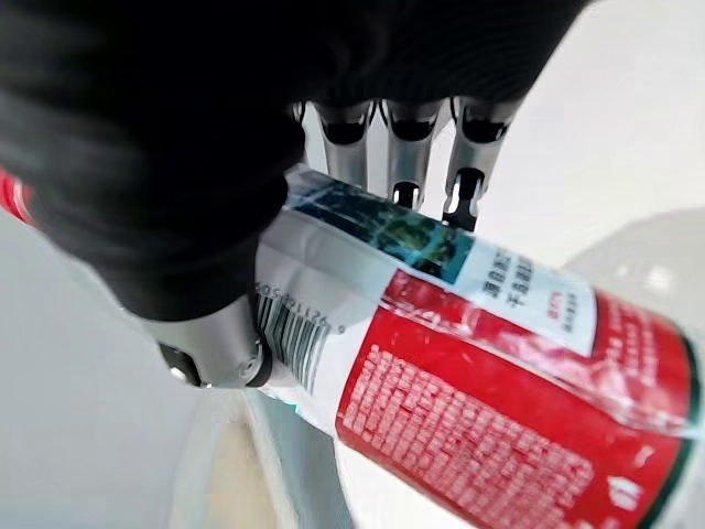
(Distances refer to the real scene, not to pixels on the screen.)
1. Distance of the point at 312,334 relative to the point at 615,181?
~232 mm.
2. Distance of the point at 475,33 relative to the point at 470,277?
~50 mm.
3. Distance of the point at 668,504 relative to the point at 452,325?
~53 mm.
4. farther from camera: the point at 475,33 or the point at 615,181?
The point at 615,181.
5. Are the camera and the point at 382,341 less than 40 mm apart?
No.
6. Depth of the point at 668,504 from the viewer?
~66 mm.
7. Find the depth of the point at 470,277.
~86 mm.
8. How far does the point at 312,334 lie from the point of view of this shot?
~87 mm.
